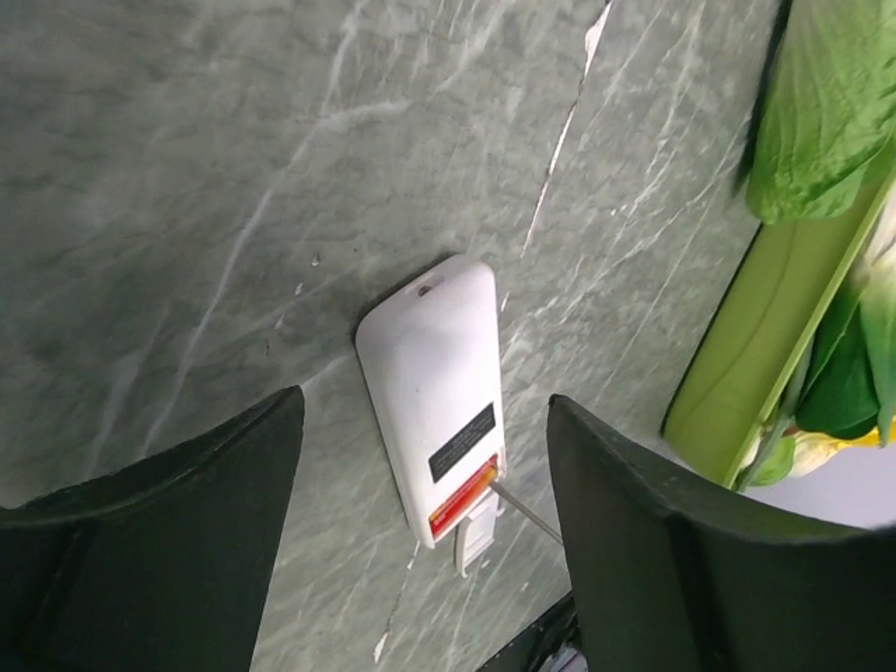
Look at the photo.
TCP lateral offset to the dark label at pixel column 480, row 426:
Right 0.8in
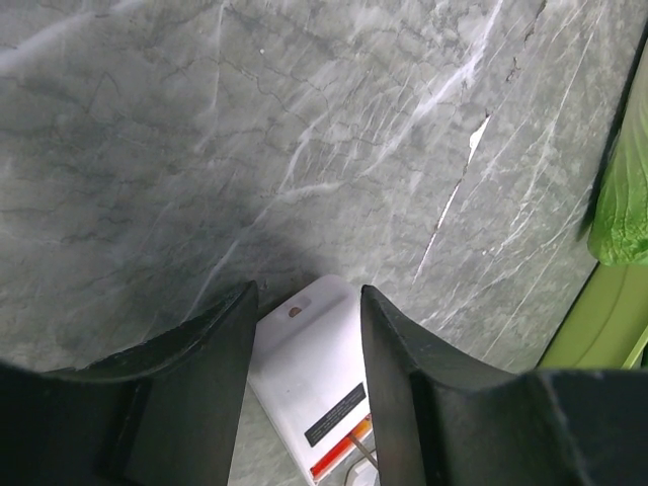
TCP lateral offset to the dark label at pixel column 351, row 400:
Right 0.7in
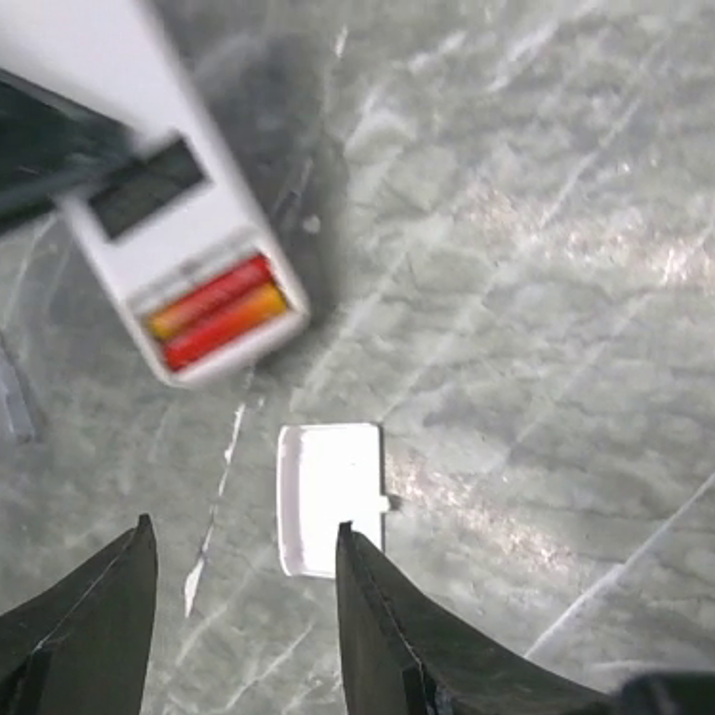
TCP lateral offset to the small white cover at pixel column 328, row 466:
Right 0.9in
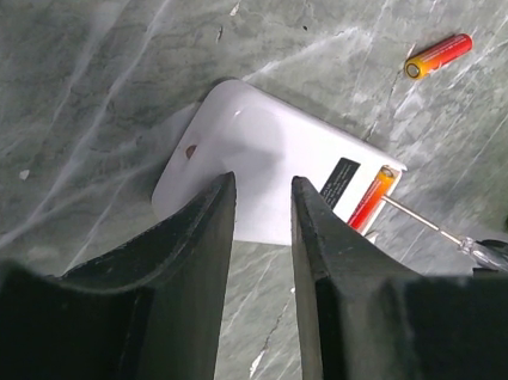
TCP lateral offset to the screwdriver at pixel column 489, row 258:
Right 4.6in
